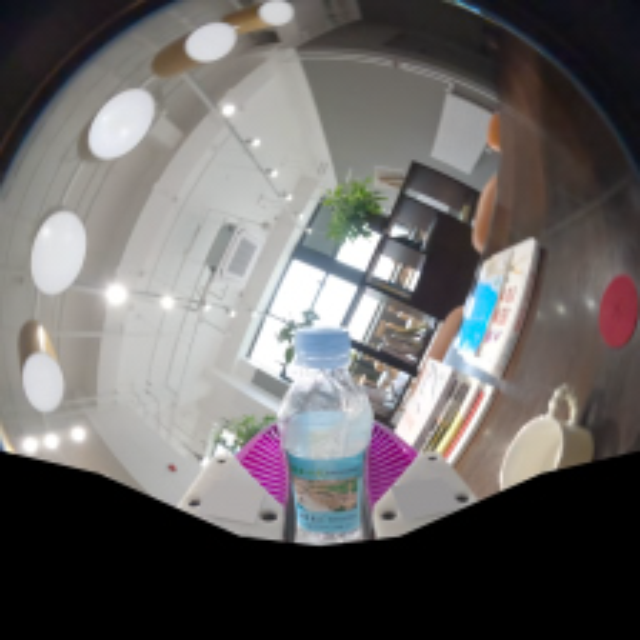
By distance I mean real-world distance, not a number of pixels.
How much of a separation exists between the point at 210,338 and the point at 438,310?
5.209 m

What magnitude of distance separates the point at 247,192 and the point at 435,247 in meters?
4.178

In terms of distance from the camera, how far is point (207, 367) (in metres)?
5.742

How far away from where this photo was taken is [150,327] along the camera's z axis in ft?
11.482

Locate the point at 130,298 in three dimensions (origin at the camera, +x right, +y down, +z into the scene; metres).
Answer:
(-2.374, -0.256, 2.421)

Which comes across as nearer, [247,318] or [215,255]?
[215,255]

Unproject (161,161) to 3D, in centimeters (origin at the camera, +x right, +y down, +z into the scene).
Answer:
(-193.2, -191.2, 206.7)

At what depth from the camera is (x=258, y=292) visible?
19.620ft

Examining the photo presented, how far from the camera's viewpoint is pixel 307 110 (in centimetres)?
326.5

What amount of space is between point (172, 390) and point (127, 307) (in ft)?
9.427

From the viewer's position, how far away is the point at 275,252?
19.462 ft

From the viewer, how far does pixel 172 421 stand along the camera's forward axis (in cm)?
483.0

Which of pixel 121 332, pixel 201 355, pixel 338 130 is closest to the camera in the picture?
pixel 121 332

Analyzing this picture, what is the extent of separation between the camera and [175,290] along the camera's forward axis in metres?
3.801

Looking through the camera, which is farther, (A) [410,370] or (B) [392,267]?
(B) [392,267]

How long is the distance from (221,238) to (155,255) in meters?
1.097

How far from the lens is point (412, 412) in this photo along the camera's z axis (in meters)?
0.563

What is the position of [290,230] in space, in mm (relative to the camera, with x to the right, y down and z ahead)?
(-763, -2206, 5893)

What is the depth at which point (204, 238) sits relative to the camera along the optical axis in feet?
12.953

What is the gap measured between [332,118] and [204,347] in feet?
17.945

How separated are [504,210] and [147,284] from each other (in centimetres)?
414.4

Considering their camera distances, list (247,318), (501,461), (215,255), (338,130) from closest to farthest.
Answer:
(501,461) → (215,255) → (338,130) → (247,318)
